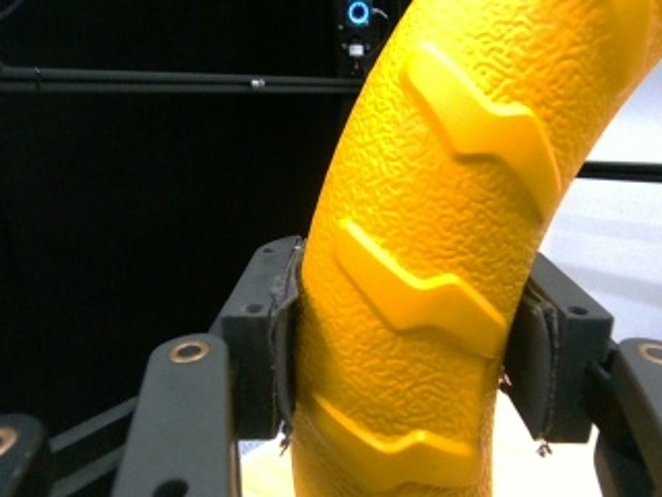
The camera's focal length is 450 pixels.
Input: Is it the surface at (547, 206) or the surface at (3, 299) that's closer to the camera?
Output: the surface at (547, 206)
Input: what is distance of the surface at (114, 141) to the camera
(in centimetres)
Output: 97.1 centimeters
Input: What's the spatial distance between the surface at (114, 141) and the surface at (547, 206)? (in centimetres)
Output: 105.2 centimeters
